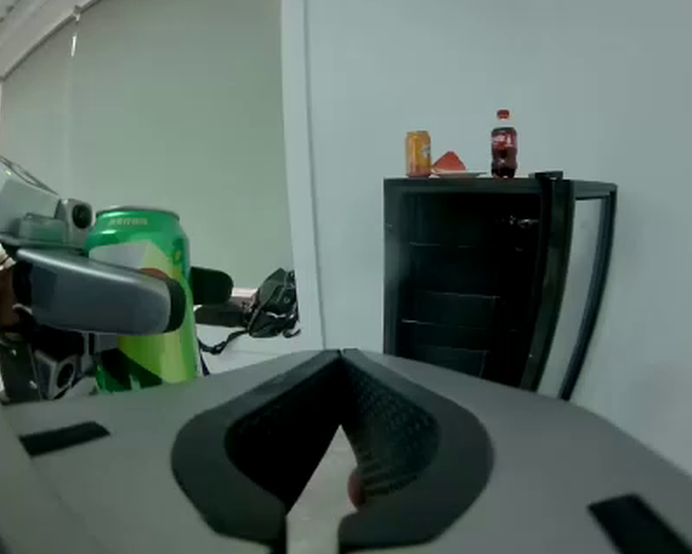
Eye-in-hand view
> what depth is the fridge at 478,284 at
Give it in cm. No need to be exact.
about 84 centimetres
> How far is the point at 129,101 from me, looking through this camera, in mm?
about 972 millimetres
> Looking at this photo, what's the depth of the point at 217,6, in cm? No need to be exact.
about 76 centimetres
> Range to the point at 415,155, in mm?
about 589 millimetres
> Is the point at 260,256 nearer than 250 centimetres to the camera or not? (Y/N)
Y
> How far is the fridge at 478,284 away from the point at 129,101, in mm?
about 1870 millimetres
